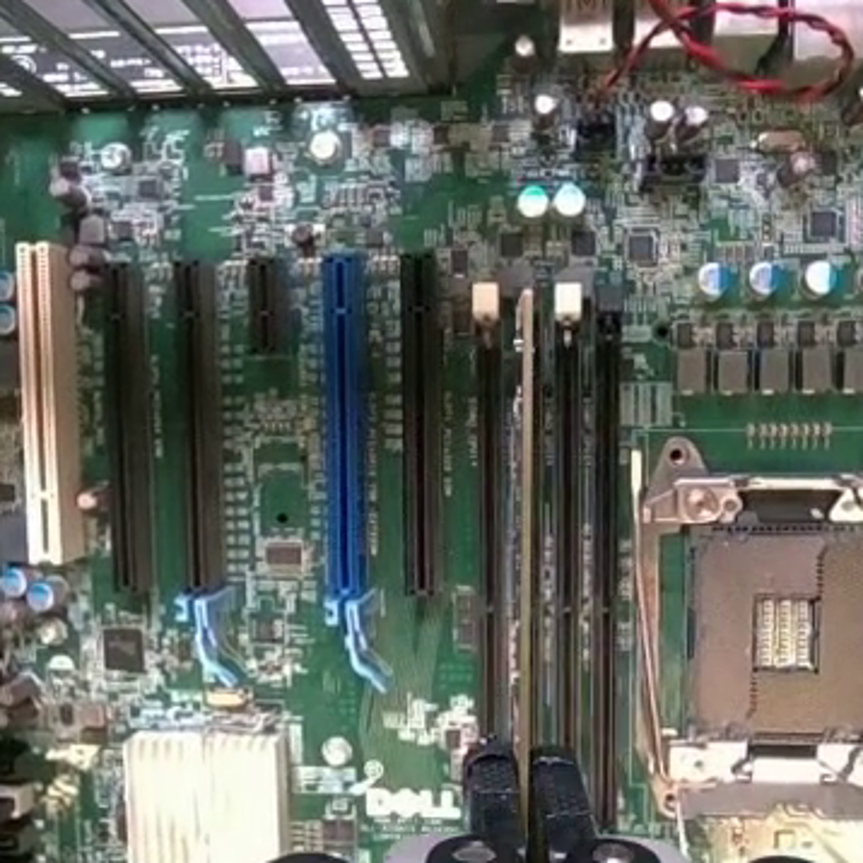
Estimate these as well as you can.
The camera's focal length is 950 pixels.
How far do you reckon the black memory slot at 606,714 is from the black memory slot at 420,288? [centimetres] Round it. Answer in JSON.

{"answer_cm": 12}

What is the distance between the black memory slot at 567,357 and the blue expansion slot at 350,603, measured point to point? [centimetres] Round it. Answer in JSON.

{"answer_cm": 9}

